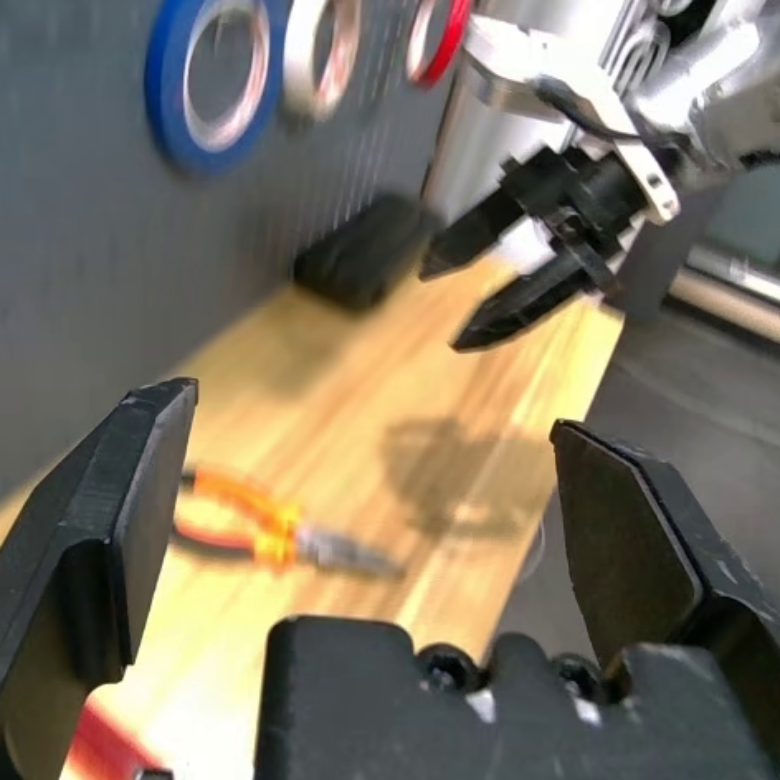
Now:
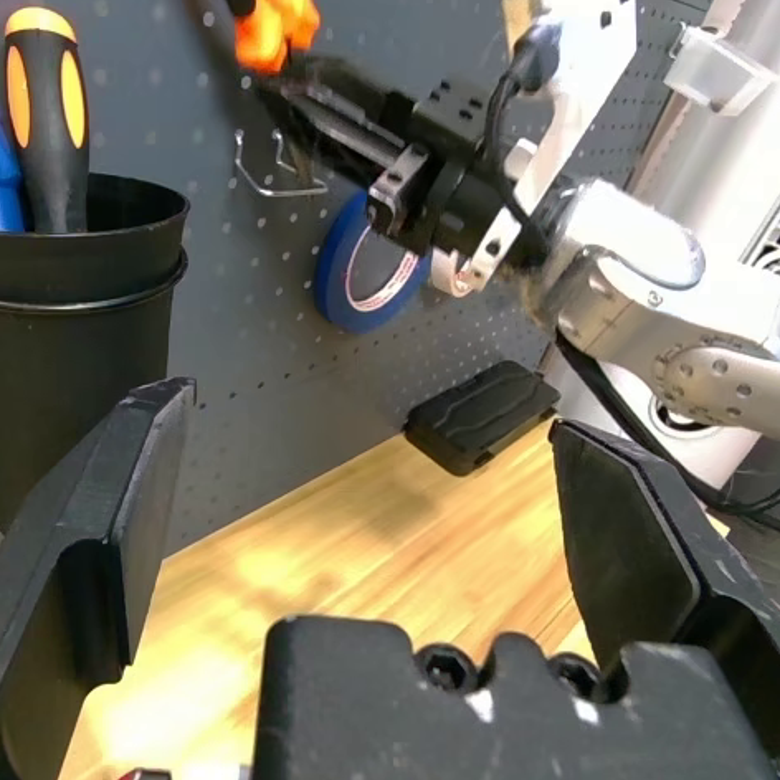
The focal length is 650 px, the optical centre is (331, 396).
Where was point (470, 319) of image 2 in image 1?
[340, 150]
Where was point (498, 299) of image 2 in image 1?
[368, 120]
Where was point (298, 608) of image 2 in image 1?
[211, 489]
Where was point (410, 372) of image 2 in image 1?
[285, 217]
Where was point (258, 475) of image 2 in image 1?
[136, 358]
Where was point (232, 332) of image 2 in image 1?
[56, 192]
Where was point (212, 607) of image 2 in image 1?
hidden
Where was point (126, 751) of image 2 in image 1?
hidden
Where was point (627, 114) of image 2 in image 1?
out of view
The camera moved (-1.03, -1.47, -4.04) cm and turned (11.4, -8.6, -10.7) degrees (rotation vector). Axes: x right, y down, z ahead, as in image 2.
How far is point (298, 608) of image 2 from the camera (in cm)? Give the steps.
In image 1: (211, 489)
Lens distortion: small
Corrected for the turn = (211, 489) rotated by (-11.4, 8.6, 10.7) degrees = (279, 607)
Parallax in x = 279 - 298 = -19 px
Pixels from centre = 279 - 331 = -52 px
Depth = (focal length * move right - pixels from centre * move ahead) / parallax = (650 * (-1.03) - (-52) * (-4.04)) / (-19) = (-669.5 - 210.08) / (-19) = -879.58 / (-19) = 46.3 cm
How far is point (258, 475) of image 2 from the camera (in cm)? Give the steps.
In image 1: (136, 358)
Lens distortion: small
Corrected for the turn = (136, 358) rotated by (-11.4, 8.6, 10.7) degrees = (236, 461)
Parallax in x = 236 - 258 = -22 px
Pixels from centre = 236 - 331 = -95 px
Depth = (focal length * move right - pixels from centre * move ahead) / parallax = (650 * (-1.03) - (-95) * (-4.04)) / (-22) = (-669.5 - 383.8) / (-22) = -1053.3 / (-22) = 47.9 cm
